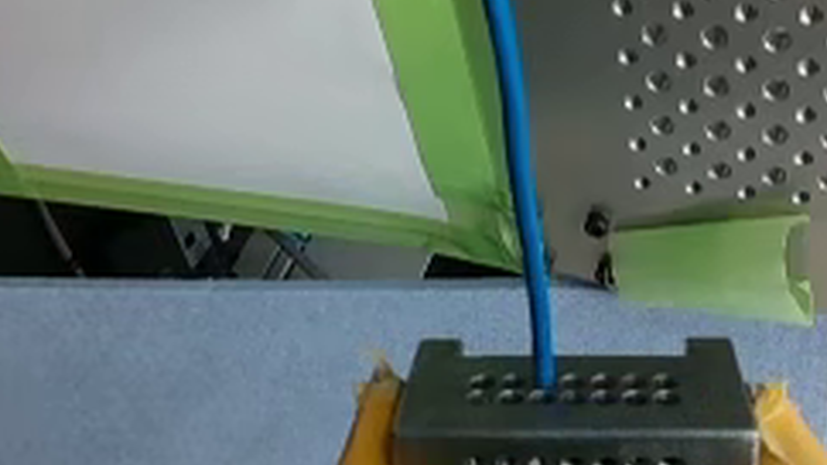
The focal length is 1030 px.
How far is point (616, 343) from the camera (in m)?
0.479
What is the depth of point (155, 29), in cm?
41.9
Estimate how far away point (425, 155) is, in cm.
42.3
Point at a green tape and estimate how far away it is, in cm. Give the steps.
Pixel: (722, 261)
Edge pixels: (616, 268), (804, 268)
Span in the image = 804 − 616 = 188 px
Physical span ≈ 7.6 cm
Distance from the camera = focal length × physical span ÷ span in the image = 1030 × 7.6 ÷ 188 = 41.6 cm
